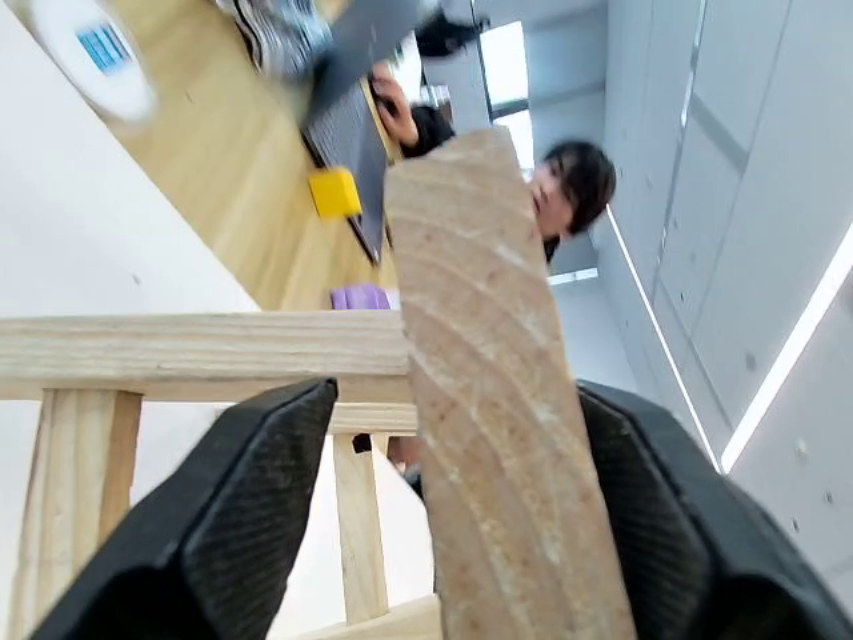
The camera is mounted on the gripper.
**Question:** Does reaching the wooden leg near [365, 594] with the camera take a longer move than reaching the yellow block near [333, 186]?
**Answer:** No

**Question:** Reading the image line by line, starting at the top like a page of text, which of the wooden leg near [365, 594] or the yellow block near [333, 186] comes later?
**Answer:** The wooden leg

**Question:** With only the camera's flash as light, would the yellow block near [333, 186] receive less flash light than the wooden leg near [365, 594]?
**Answer:** Yes

